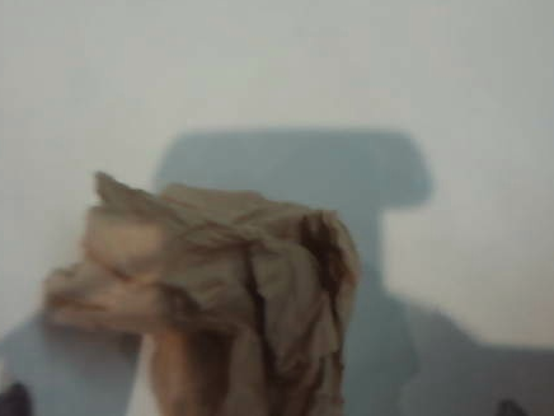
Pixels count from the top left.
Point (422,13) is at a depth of 195 millimeters.
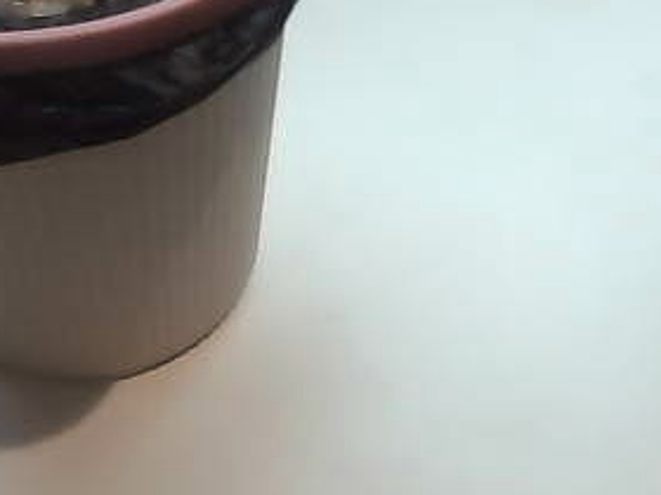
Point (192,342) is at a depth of 569 millimeters.
